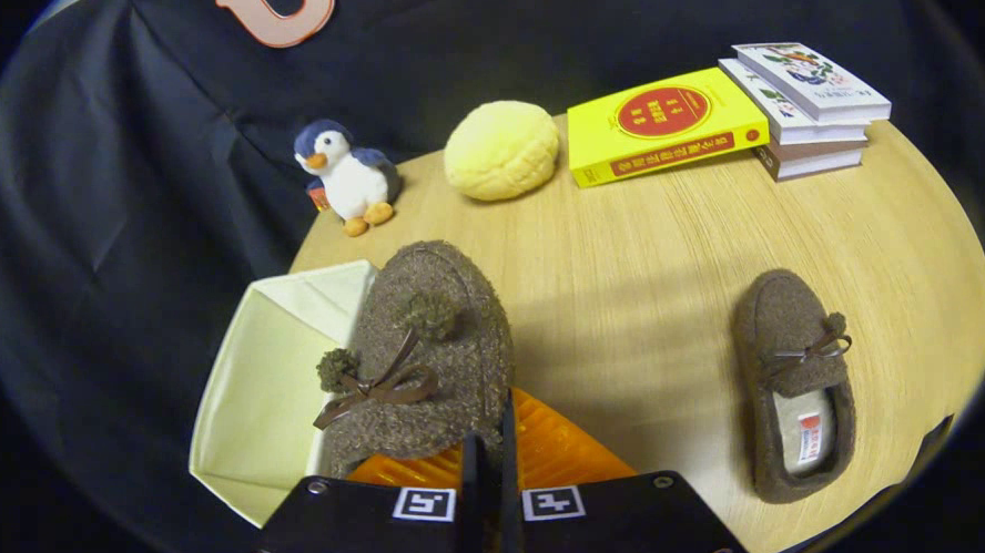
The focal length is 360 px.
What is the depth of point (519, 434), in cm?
10.3
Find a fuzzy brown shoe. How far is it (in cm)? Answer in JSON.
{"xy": [794, 339], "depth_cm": 18.1}
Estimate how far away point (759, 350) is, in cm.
19.7
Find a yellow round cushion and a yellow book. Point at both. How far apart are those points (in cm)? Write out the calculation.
Yellow round cushion: pixel (504, 143), depth: about 43.7 cm
Yellow book: pixel (686, 118), depth: about 38.9 cm
Offset across the image: about 23.3 cm
Depth offset = 43.7 - 38.9 = 4.8 cm
Distance = sqrt(offset across the image^2 + depth offset^2) = sqrt(23.3^2 + 4.8^2) = 23.8 cm
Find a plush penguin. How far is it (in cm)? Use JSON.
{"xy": [361, 178], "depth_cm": 56.4}
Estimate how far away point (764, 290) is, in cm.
22.6
